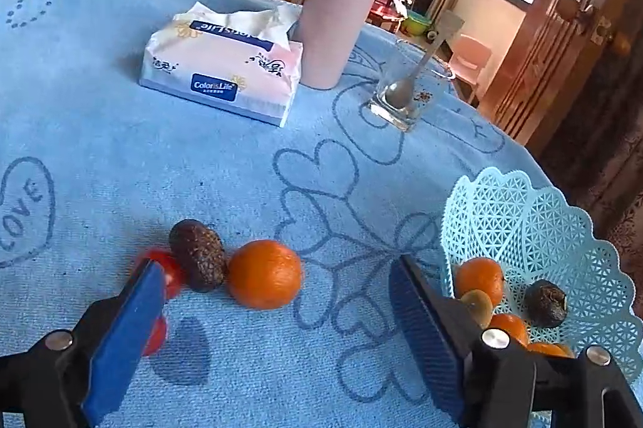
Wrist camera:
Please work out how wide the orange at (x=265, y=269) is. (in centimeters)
3.7 cm
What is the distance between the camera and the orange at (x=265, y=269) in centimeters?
18.0 cm
